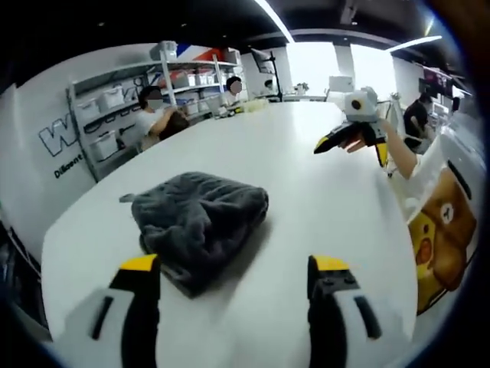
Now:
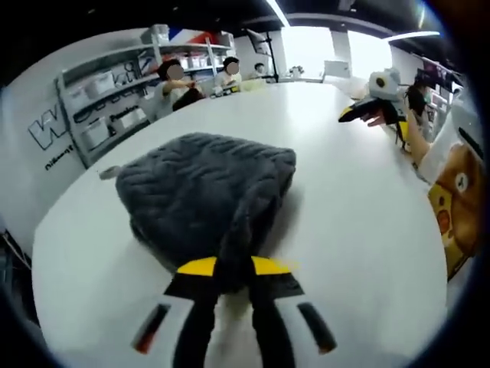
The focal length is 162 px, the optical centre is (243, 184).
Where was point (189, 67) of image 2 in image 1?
[196, 84]
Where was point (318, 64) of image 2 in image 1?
[322, 80]
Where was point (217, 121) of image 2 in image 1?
[218, 147]
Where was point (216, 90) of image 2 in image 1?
[220, 110]
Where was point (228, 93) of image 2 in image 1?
[232, 114]
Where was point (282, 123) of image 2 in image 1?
[275, 151]
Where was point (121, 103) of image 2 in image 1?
[130, 117]
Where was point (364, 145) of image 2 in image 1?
[348, 171]
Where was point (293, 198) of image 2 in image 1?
[268, 225]
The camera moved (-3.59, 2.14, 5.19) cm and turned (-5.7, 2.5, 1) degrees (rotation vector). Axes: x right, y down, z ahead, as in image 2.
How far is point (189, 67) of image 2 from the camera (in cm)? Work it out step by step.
In image 1: (196, 84)
Lens distortion: too large to triangulate
Estimated depth ~ 258.0 cm
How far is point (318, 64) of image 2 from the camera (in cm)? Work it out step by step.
In image 1: (322, 80)
Lens distortion: too large to triangulate
Estimated depth ~ 364.2 cm
